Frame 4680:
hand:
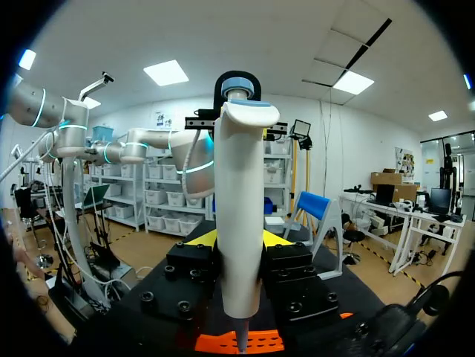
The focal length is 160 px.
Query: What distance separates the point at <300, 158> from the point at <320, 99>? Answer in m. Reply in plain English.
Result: Taking depth into account, the point at <300, 158> and the point at <320, 99> are 1.36 meters apart.
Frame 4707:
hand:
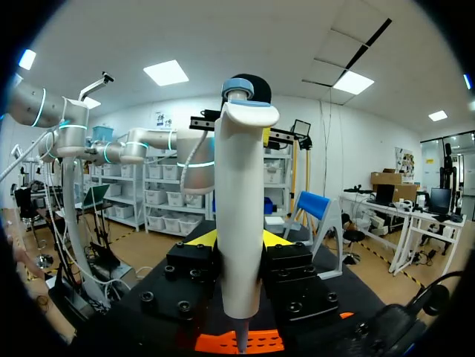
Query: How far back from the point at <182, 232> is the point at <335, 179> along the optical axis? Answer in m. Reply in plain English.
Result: Subtracting the depth of the point at <182, 232> from that of the point at <335, 179> gives 0.43 meters.
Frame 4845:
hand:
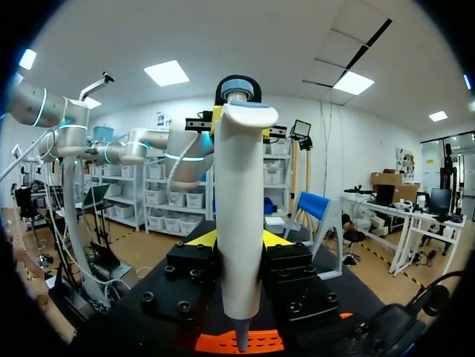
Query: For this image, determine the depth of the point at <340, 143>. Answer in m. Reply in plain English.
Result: The depth at the point at <340, 143> is 2.65 meters.
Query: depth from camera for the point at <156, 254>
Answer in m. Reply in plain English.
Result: The point at <156, 254> appears at a camera distance of 1.66 meters.
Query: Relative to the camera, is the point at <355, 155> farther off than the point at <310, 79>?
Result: yes
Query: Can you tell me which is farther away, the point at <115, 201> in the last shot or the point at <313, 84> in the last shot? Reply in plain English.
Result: Of the point at <115, 201> in the last shot and the point at <313, 84> in the last shot, the one farther from the camera is the point at <115, 201> in the last shot.
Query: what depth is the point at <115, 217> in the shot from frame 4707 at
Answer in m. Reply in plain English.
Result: The distance between the lens and the point at <115, 217> in the shot from frame 4707 is 2.36 meters.
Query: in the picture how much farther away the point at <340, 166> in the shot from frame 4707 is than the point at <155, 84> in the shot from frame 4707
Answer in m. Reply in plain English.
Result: From the viewpoint, the point at <340, 166> in the shot from frame 4707 is farther than the point at <155, 84> in the shot from frame 4707 by approximately 0.45 meters.
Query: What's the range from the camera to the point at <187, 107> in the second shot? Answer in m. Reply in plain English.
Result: The distance from the camera to the point at <187, 107> in the second shot is 2.79 meters.
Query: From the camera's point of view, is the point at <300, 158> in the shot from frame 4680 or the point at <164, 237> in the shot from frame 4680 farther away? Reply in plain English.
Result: For the point at <164, 237> in the shot from frame 4680 versus the point at <300, 158> in the shot from frame 4680, the deeper object is the point at <300, 158> in the shot from frame 4680.
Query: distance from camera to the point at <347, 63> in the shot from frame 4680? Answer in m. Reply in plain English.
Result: Seen from the camera, the point at <347, 63> in the shot from frame 4680 lies at a depth of 1.35 meters.
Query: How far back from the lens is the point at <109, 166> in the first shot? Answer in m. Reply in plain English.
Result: The camera is separated from the point at <109, 166> in the first shot by 2.31 meters.
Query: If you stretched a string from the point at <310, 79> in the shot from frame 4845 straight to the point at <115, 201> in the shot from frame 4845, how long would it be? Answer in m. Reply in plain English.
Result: The straight-line distance between the point at <310, 79> in the shot from frame 4845 and the point at <115, 201> in the shot from frame 4845 is 4.53 meters.
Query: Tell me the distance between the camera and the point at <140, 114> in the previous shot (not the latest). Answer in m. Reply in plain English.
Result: Looking through the camera, the point at <140, 114> in the previous shot (not the latest) is about 2.84 meters away.
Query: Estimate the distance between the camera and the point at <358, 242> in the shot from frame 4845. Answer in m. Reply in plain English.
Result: The depth of the point at <358, 242> in the shot from frame 4845 is 1.91 meters.
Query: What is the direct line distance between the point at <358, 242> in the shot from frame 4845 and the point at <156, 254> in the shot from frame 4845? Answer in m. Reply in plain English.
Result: As the crow flies, the point at <358, 242> in the shot from frame 4845 to the point at <156, 254> in the shot from frame 4845 is 3.11 meters.
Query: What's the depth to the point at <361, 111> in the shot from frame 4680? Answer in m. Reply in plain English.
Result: The photo places the point at <361, 111> in the shot from frame 4680 at a depth of 2.62 meters.
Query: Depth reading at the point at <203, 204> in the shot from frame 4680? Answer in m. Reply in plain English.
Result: The camera sees the point at <203, 204> in the shot from frame 4680 at a depth of 2.39 meters.
